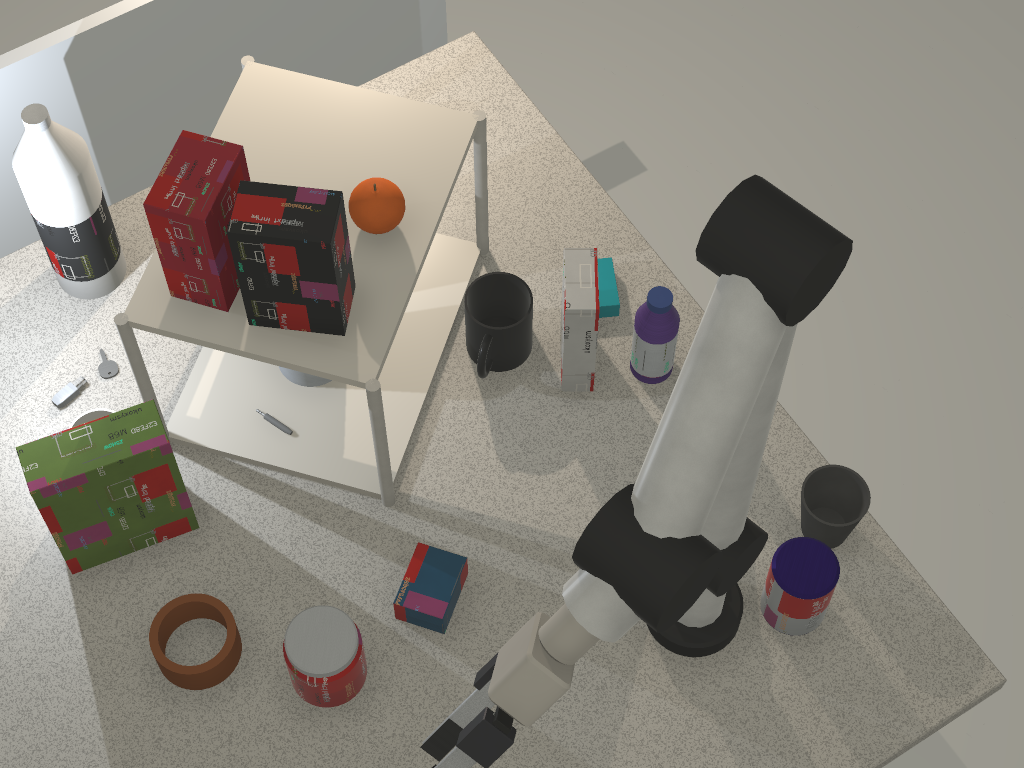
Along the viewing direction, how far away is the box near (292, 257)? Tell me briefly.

Close to 1.8m.

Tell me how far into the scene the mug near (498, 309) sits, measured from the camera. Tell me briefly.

2.2m from the camera.

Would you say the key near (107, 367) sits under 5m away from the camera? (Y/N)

Y

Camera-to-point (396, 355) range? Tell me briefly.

The depth is 2.2m.

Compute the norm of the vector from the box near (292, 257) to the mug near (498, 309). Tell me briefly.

About 0.5m apart.

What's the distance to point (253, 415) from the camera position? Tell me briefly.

About 2.1m from the camera.

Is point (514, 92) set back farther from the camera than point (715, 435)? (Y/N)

Y

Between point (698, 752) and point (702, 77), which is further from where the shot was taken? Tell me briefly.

Point (702, 77) lies farther out.

